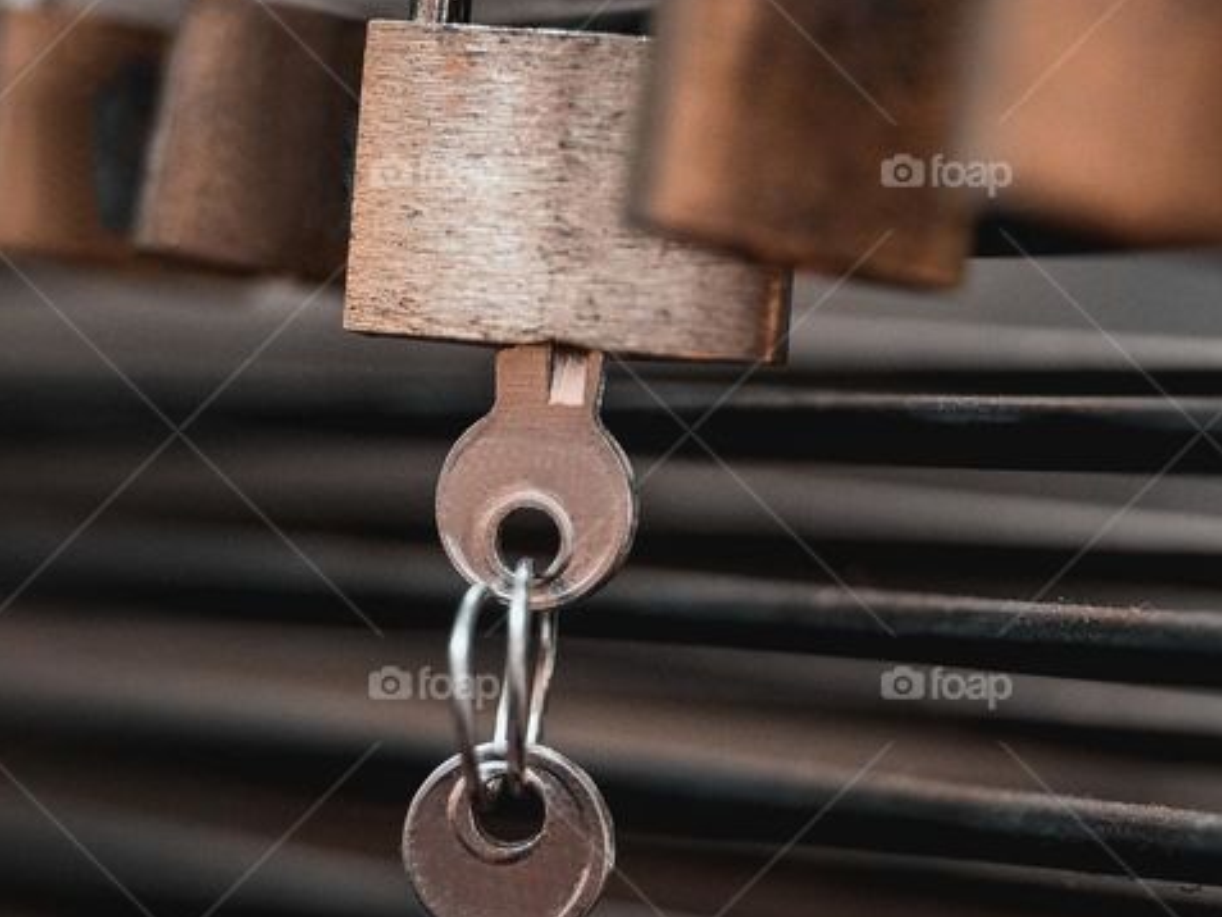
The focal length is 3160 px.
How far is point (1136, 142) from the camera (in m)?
0.20
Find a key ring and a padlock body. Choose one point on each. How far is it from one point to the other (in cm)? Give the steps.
Key ring: at (508, 687), depth ≈ 23.9 cm
Padlock body: at (526, 203), depth ≈ 22.8 cm
Offset in the image plane ≈ 3.6 cm
Depth offset = 23.9 - 22.8 = 1.1 cm
Total distance = √(offset in the image plane² + depth offset²) = √(3.6² + 1.1²) = 3.8 cm
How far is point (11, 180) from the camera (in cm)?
27.8
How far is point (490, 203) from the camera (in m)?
0.23
